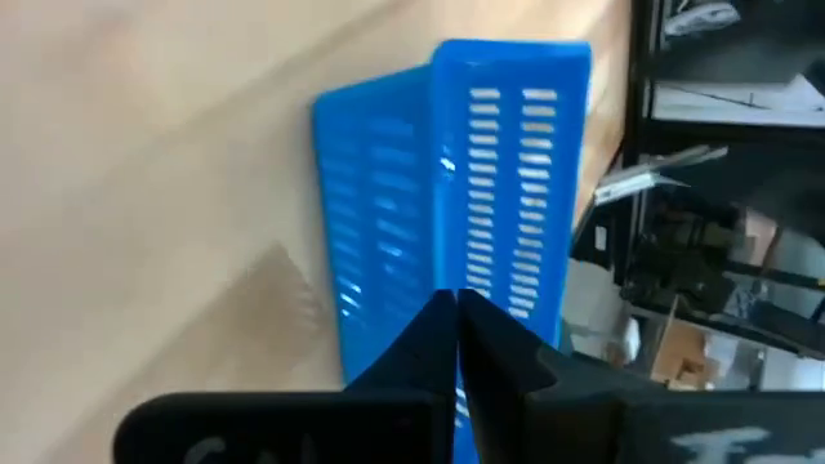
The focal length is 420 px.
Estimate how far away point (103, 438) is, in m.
0.103
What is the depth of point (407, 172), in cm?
11.5
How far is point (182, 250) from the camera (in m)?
0.109
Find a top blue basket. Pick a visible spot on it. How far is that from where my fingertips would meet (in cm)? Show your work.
Where the fingertips would meet: pixel (455, 309), depth ≈ 11.0 cm
Top blue basket: pixel (407, 186), depth ≈ 11.7 cm
Forward = object depth - fingertip depth = 11.7 - 11.0 = 0.7 cm
Right of the fingertips ≈ -1.3 cm
Down from the fingertips ≈ -3.3 cm
Total distance = √(forward² + right² + down²) = √(0.7² + (-1.3)² + (-3.3)²) = 3.6 cm
